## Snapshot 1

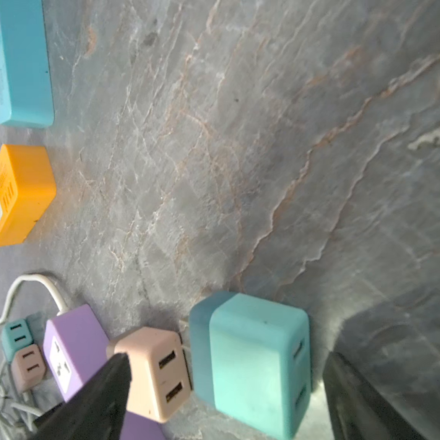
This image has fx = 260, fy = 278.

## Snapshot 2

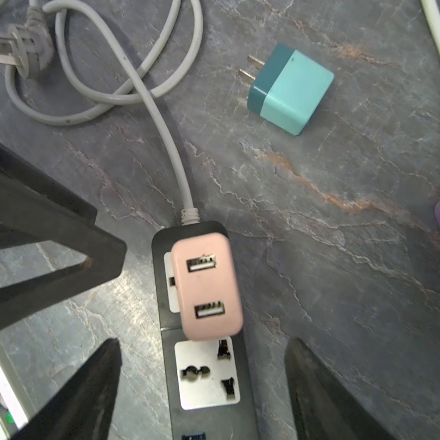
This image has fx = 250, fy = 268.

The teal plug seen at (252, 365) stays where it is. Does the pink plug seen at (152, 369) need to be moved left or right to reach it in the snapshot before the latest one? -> right
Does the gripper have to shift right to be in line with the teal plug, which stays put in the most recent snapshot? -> yes
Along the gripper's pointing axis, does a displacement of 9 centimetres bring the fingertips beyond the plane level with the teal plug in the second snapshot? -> no
